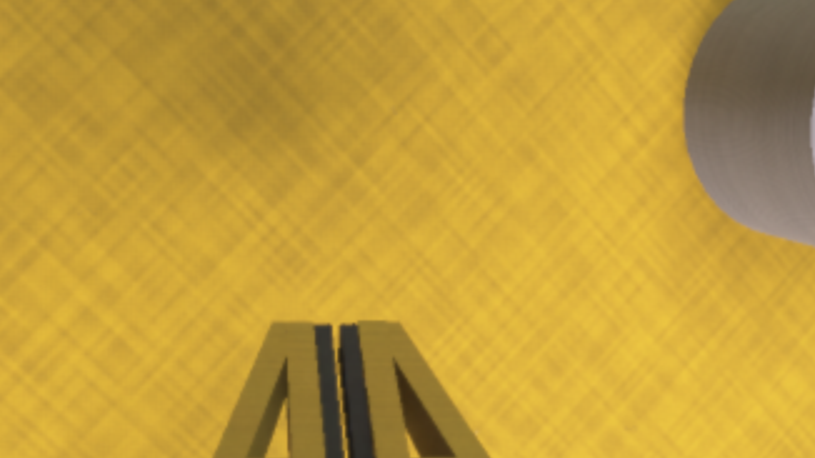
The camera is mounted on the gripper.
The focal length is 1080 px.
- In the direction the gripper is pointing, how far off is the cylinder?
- 2.7cm
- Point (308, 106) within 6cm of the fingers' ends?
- yes
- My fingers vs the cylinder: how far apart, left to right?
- right by 6.5cm
